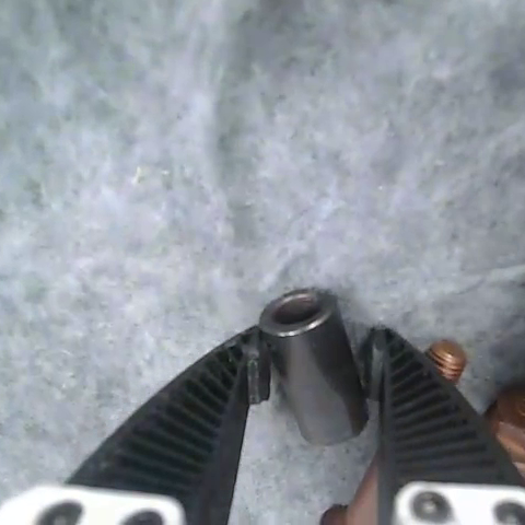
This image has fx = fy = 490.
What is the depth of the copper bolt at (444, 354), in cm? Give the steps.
Actual size ≈ 1.0 cm
Endpoints: (433, 343), (462, 372)
Size in pixels = √((462 - 433)² + (372 - 343)²) = 41 px
Distance from the camera = focal length × actual size / size in pixels = 490 × 1.0 / 41 = 12.0 cm
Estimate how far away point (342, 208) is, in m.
0.111
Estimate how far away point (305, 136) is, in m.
0.104
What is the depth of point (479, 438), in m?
0.090
